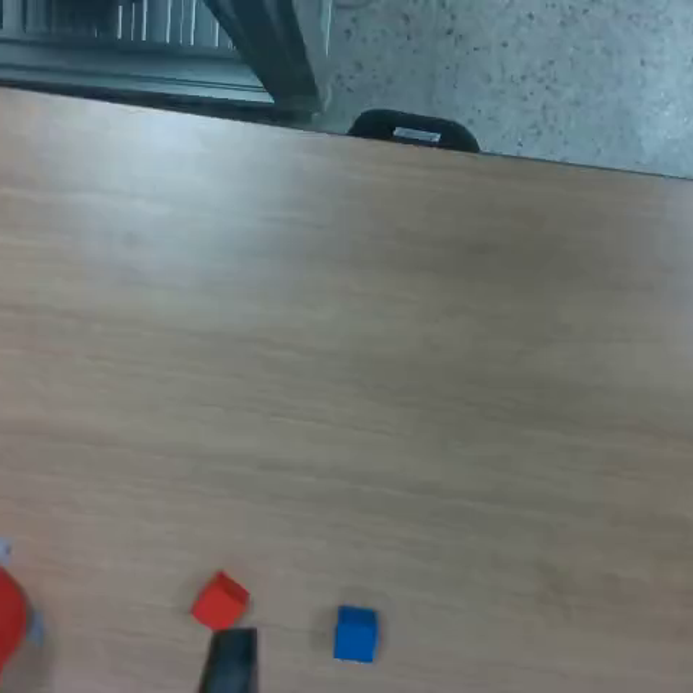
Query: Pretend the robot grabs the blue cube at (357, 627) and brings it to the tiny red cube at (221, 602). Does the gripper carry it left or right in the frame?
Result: Left.
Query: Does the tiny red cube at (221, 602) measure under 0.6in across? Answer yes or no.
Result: No.
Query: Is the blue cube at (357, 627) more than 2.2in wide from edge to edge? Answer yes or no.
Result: No.
